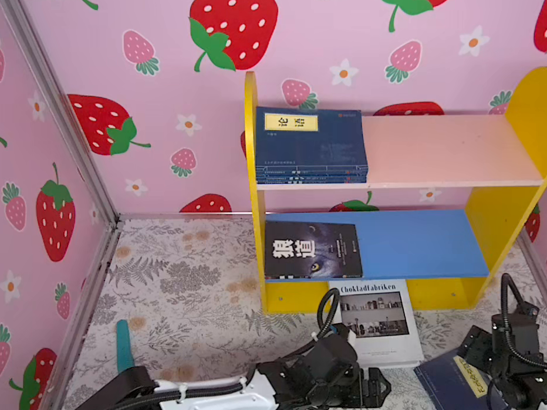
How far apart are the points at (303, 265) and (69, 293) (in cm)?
59.4
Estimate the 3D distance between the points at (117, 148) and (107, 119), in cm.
8.2
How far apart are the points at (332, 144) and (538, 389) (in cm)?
48.5
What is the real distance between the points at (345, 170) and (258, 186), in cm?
14.7
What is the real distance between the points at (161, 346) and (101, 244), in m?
0.434
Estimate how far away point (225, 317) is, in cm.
103.2
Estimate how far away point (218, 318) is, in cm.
103.1
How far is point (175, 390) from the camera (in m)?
0.483
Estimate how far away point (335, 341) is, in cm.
66.4
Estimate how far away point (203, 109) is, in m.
1.022
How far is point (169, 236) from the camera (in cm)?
120.1
